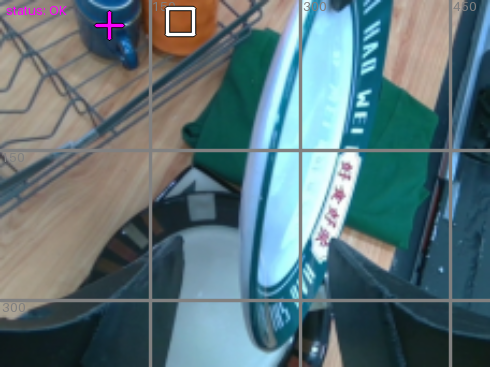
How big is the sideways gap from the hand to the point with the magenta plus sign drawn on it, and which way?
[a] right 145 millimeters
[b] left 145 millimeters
[b] left 145 millimeters
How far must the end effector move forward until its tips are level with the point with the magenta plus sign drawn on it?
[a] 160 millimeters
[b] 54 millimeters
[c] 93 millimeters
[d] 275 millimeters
[d] 275 millimeters
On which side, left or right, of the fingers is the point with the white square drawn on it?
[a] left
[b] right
[a] left
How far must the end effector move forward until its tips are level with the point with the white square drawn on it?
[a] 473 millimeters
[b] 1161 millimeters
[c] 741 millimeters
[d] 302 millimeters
[d] 302 millimeters
